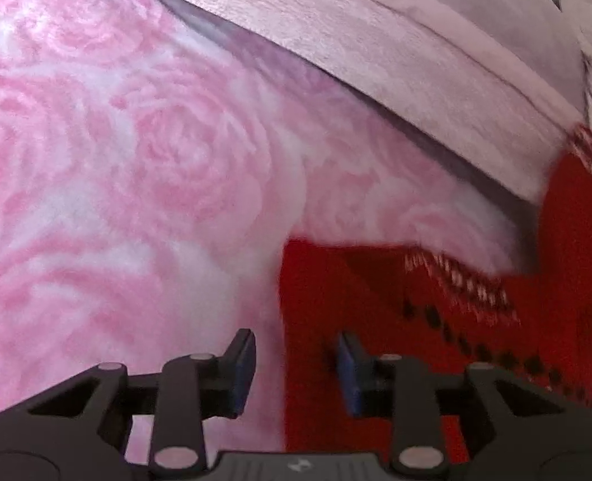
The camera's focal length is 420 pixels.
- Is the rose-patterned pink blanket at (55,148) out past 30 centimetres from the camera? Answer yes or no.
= no
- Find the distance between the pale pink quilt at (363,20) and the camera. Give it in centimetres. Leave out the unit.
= 25.4
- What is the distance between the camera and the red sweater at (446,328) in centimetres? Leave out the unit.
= 22.6
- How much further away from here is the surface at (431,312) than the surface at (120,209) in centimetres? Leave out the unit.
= 3.4
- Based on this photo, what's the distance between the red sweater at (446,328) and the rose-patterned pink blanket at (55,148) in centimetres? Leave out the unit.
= 23.3
